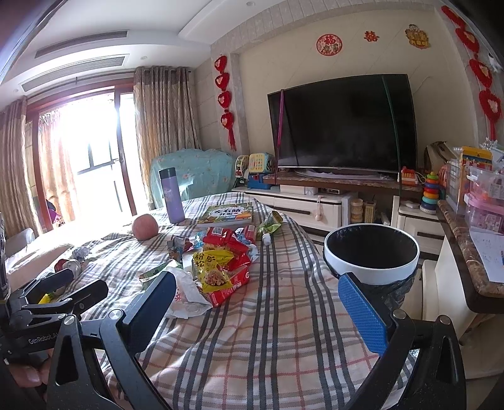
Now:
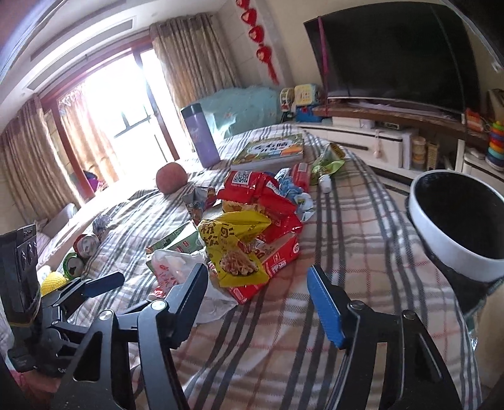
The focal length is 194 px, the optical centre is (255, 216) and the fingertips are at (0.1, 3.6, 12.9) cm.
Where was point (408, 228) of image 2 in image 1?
[320, 261]
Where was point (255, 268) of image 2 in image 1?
[226, 281]
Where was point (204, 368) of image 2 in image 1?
[196, 343]
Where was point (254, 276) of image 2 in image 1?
[224, 285]
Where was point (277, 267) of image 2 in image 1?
[235, 286]
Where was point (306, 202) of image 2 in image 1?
[253, 250]
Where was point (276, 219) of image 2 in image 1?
[236, 255]
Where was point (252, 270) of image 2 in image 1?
[223, 282]
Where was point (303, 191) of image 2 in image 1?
[251, 243]
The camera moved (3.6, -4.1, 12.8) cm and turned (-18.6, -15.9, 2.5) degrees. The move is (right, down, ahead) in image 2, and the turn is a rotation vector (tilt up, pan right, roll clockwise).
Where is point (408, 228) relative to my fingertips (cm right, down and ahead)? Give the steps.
In image 1: (320, 261)
Lens distortion: too large to triangulate
Estimated depth ≈ 16.6 cm
Right of the camera ≈ 17.0 cm
Down from the camera ≈ 1.3 cm
From the fingertips = (right, down, depth) - fingertips = (17.0, 1.3, 16.6) - (0.1, 3.6, 12.9) = (16.9, -2.3, 3.7) cm
Between the fingers? no
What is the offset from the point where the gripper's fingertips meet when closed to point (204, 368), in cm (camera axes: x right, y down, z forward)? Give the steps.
In image 1: (196, 343)
Lens distortion: too large to triangulate
Estimated depth ≈ 12.6 cm
Right of the camera ≈ -4.4 cm
Down from the camera ≈ 13.2 cm
From the fingertips = (right, down, depth) - fingertips = (-4.4, 13.2, 12.6) - (0.1, 3.6, 12.9) = (-4.5, 9.6, -0.3) cm
Between the fingers? no
